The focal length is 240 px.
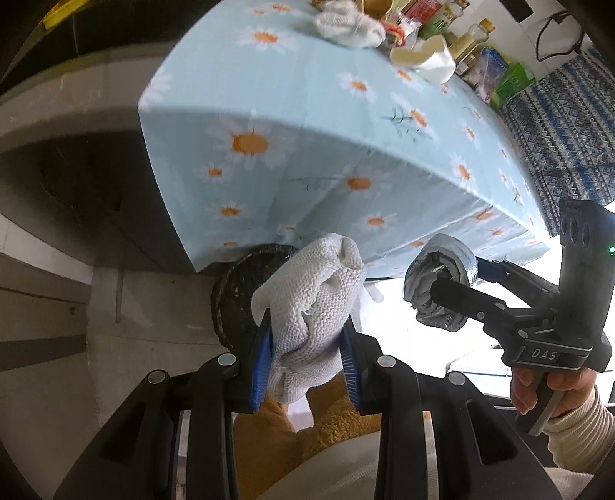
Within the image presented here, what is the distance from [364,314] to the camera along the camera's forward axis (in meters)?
1.121

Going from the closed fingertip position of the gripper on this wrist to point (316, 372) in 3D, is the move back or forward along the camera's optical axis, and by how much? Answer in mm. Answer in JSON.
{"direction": "back", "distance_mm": 23}

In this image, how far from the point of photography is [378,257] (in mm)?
454

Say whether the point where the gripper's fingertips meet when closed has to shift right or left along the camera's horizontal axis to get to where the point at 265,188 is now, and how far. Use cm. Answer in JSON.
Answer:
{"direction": "left", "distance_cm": 4.2}

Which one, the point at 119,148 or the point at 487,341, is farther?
the point at 487,341

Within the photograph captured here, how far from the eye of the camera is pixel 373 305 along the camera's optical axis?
114.5 centimetres

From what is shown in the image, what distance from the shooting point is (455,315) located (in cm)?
13.7

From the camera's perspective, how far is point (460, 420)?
0.044 m

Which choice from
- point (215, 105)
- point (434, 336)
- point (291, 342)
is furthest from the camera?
point (434, 336)

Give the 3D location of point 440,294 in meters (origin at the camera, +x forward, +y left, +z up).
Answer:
(0.132, -0.083, -0.023)

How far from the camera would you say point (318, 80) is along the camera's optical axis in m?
0.152

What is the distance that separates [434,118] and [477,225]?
0.176 metres

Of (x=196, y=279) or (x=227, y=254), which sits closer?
(x=227, y=254)

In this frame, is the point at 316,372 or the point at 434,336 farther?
the point at 434,336

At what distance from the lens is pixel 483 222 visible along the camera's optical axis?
0.911ft

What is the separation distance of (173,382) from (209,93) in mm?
157

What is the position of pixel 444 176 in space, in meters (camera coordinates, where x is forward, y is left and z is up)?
(0.187, -0.127, 0.075)

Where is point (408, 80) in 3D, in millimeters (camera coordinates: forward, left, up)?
(223, -128, 226)

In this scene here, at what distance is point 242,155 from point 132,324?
0.909 m

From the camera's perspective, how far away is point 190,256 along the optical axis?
16.16 inches

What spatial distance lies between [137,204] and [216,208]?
0.424 feet

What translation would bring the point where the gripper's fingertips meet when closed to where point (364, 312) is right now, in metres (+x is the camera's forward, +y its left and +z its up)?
(0.992, -0.275, -0.237)

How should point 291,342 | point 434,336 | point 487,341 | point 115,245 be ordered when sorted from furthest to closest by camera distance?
point 487,341 > point 434,336 > point 115,245 > point 291,342

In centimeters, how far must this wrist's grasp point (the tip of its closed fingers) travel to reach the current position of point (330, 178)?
12.8

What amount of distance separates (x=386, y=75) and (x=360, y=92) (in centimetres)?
8.5

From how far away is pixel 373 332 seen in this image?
1117 millimetres

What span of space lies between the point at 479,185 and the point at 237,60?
0.918 feet
